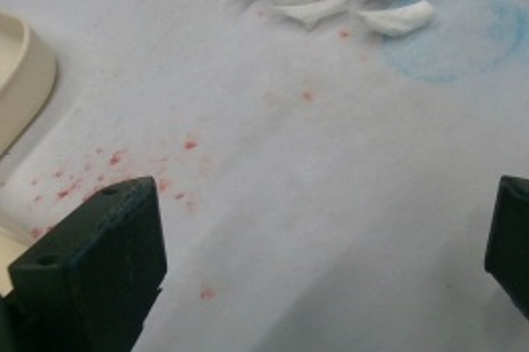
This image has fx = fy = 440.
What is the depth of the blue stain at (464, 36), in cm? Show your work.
True size ≈ 3.6 cm
Opposite edges: (409, 36), (525, 36)
Size in pixels = 525 - 409 = 116 px
Depth = focal length × true size / size in pixels = 440 × 3.6 / 116 = 13.7 cm
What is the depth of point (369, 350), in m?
0.110
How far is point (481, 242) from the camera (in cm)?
11.3
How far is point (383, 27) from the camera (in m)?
0.152
